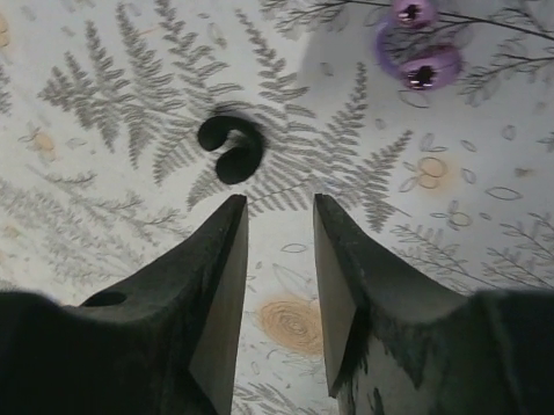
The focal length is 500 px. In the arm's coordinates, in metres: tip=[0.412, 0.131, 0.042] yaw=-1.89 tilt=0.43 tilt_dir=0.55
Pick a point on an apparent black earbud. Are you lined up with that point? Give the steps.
Apparent black earbud: at (249, 151)
Spot straight below the gripper: (317, 134)
Error right in the image: about -0.024 m
Error up in the image: about -0.009 m
Image right, in the arm's axes = (cos(yaw), sin(yaw)) = (cos(-1.89), sin(-1.89)) = (-0.314, -0.949)
Image up, in the arm's axes = (-sin(yaw), cos(yaw)) = (0.949, -0.314)
Move = error right * image right + error up * image up = -0.024 * (-0.314, -0.949) + (-0.009) * (0.949, -0.314) = (-0.001, 0.026) m
Goal = tip + move = (0.412, 0.131) + (-0.001, 0.026) = (0.411, 0.157) m
Length of the move = sqrt((-0.001)^2 + 0.026^2) = 0.026 m
Lined up (within 0.02 m)? 0.026 >= 0.02, so no
